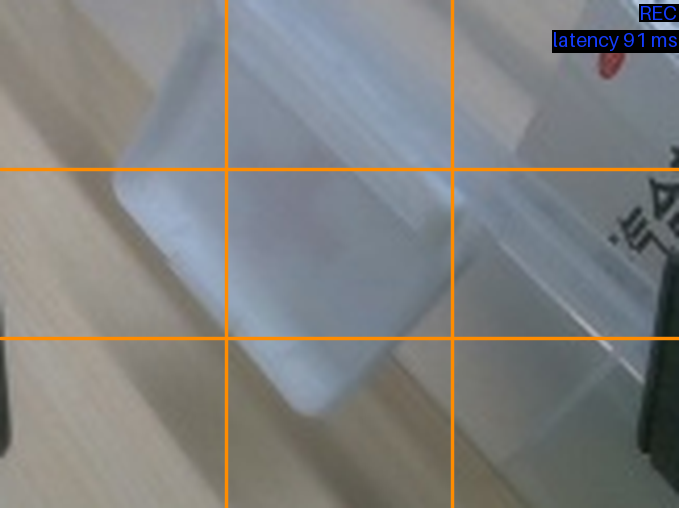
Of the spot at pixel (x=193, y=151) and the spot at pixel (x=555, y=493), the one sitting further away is the spot at pixel (x=555, y=493).
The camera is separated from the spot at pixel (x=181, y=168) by 179 mm.
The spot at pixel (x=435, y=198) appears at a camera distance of 141 mm.
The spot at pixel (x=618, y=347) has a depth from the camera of 137 mm.
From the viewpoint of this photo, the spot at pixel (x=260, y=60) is 155 mm away.
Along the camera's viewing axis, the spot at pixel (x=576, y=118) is 190 mm out.
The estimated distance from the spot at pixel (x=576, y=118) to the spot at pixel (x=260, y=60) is 71 mm.
